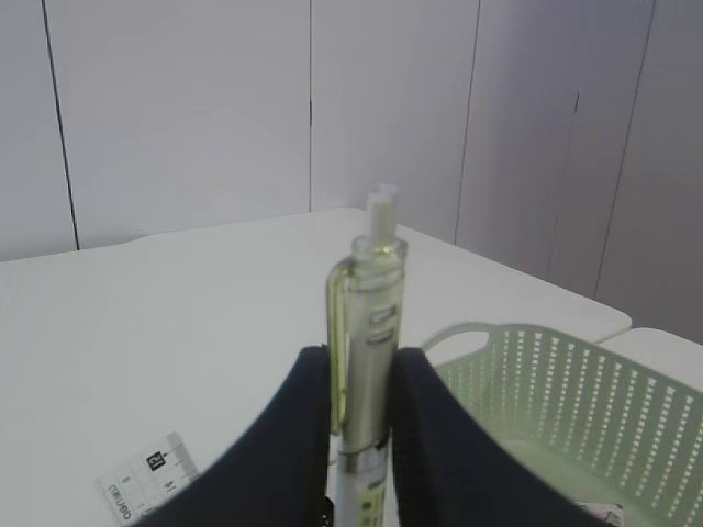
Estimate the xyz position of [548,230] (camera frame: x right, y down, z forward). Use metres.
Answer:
(0.520, -0.041, 1.434)

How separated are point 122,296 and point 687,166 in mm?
1343

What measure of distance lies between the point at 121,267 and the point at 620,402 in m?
0.612

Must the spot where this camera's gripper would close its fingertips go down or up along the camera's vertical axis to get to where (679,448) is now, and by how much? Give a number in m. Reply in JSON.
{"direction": "down", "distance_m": 0.092}

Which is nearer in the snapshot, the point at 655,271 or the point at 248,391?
the point at 248,391

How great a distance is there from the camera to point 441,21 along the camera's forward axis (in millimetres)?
1038

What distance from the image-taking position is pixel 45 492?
1.152 ft

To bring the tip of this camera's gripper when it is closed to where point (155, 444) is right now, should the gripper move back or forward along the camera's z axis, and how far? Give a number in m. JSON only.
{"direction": "forward", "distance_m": 0.073}

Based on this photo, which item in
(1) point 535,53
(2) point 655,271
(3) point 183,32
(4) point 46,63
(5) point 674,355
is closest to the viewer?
(5) point 674,355

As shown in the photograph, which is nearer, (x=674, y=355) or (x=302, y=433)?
(x=302, y=433)

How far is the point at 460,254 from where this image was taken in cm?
81.8

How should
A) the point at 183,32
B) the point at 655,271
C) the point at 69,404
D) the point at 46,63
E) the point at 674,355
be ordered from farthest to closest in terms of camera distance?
the point at 655,271
the point at 183,32
the point at 46,63
the point at 674,355
the point at 69,404

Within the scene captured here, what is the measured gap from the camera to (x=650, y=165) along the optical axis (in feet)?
4.617

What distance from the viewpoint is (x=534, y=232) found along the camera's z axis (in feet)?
4.612

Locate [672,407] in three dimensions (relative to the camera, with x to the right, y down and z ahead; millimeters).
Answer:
(197, 100, 334)

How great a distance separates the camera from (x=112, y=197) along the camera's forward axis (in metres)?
0.812

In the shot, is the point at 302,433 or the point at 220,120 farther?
the point at 220,120

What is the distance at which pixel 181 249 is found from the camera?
798mm

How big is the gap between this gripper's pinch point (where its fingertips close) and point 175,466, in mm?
107

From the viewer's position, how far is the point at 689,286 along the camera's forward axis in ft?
4.708

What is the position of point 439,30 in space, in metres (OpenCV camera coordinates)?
(0.169, -0.414, 1.043)

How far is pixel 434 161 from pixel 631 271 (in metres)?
0.756

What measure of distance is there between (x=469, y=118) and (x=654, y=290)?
0.778 meters

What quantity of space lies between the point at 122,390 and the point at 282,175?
559mm

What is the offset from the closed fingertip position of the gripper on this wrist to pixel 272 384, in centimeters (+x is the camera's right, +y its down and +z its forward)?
(-7.1, 9.0, 35.2)

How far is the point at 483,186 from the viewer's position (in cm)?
124.8

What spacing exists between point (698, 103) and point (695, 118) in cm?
3.4
